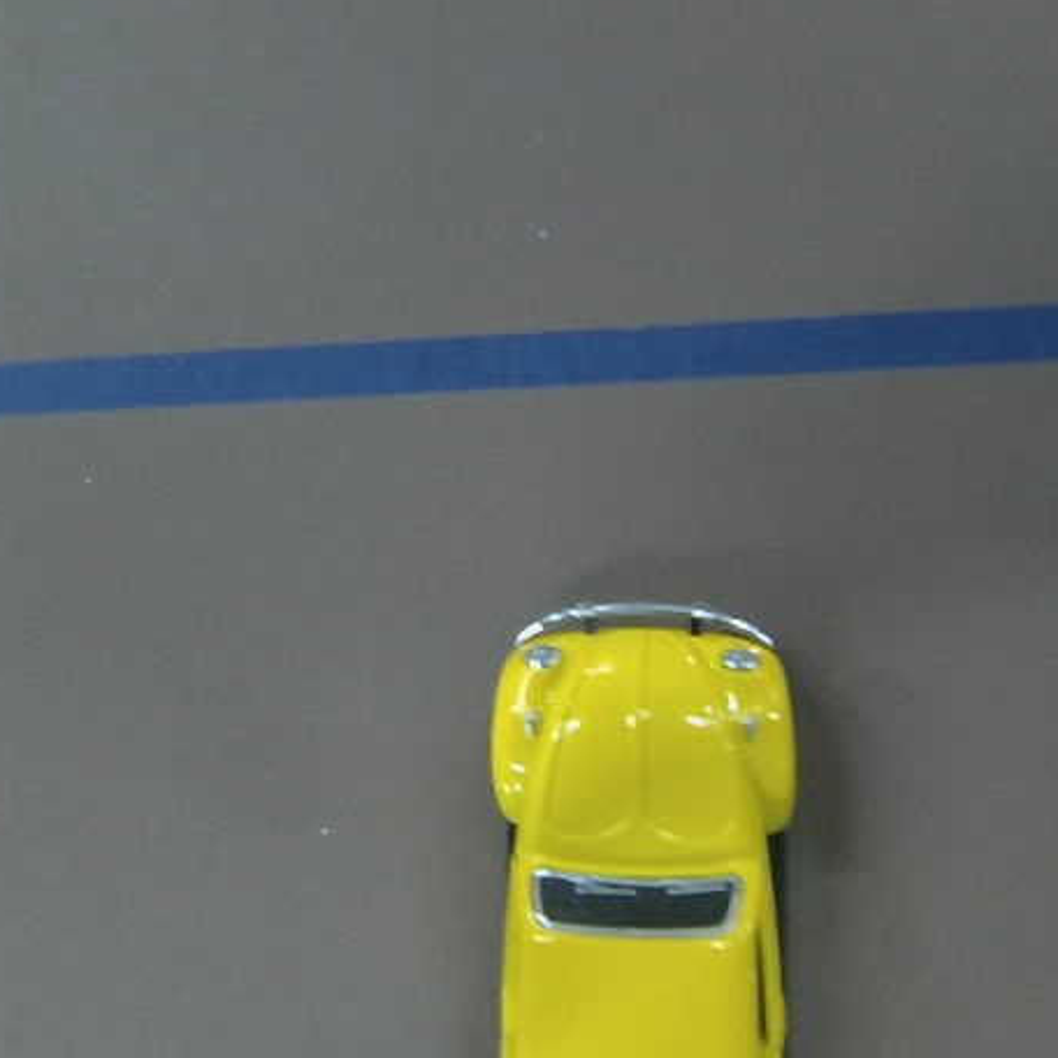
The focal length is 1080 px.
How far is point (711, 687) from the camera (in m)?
0.167
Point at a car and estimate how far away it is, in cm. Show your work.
Pixel: (641, 727)
Opposite edges: (509, 829), (783, 829)
Span in pixels = 783 - 509 = 274 px
Actual span ~ 4.3 cm
Depth = focal length * actual span / span in pixels = 1080 * 4.3 / 274 = 16.9 cm
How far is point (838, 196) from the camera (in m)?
0.192
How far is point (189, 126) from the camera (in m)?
0.202
